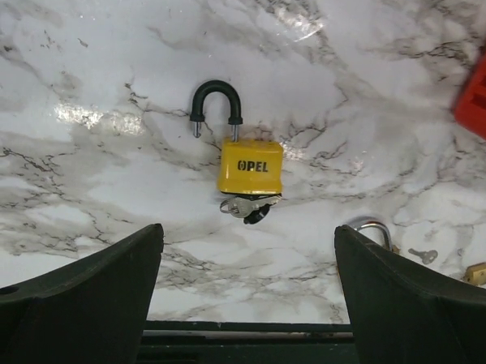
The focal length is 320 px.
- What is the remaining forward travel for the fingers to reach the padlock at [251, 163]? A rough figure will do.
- 8 cm.
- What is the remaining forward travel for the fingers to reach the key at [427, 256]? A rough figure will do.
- 9 cm.
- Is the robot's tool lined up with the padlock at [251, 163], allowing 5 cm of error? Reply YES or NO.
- YES.
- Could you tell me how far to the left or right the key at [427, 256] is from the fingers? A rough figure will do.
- Right by 20 cm.
